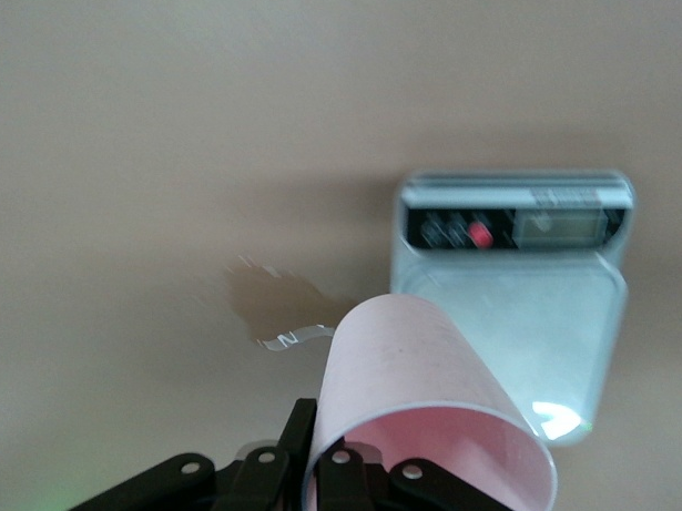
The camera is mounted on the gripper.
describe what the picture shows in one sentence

Black gripper fingers are at a tipped pale pink cup, with a light grey digital scale behind it and a brown patch on the plain surface to the left.

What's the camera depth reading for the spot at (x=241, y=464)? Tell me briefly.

Close to 12.0 cm.

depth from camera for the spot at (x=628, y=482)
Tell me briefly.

Its depth is about 39.0 cm.

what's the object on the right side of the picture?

a pale grey digital scale

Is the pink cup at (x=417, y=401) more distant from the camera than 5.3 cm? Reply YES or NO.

YES.

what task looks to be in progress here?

The gripper is handling a pink cup beside a digital scale, possibly to place it on the scale.

